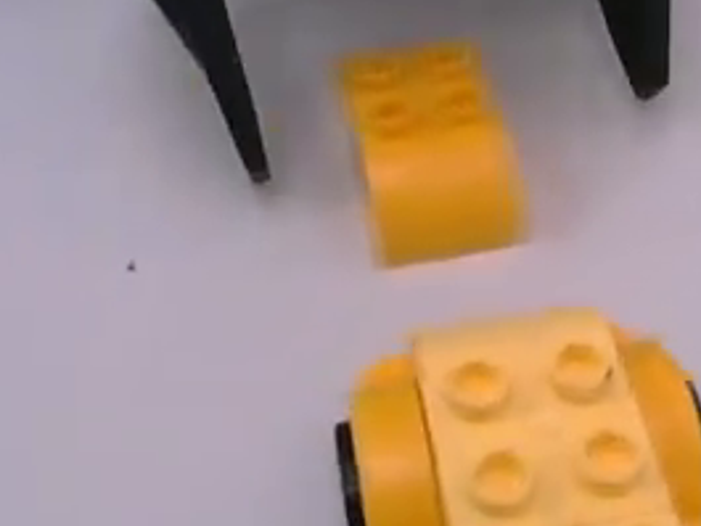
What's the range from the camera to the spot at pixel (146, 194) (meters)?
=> Roughly 0.250 m.
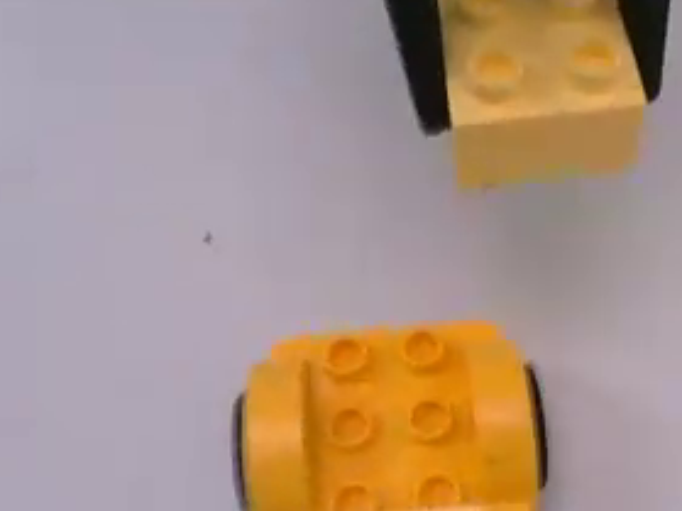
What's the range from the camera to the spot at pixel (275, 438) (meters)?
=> Roughly 0.186 m.
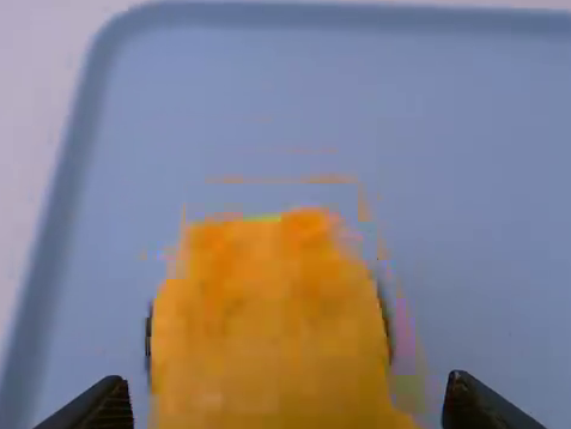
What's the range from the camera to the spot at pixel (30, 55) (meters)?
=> Roughly 0.206 m.
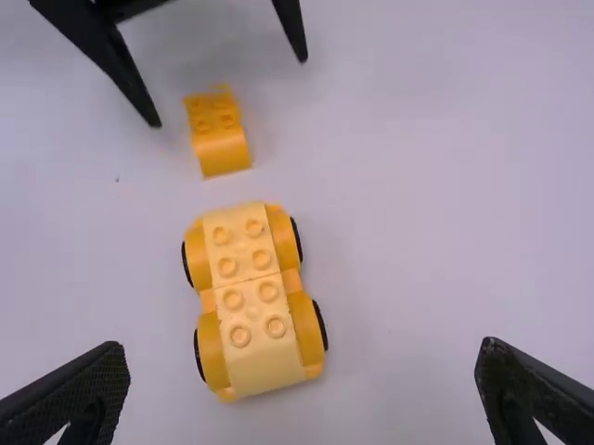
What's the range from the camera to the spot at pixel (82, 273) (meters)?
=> Roughly 0.206 m.
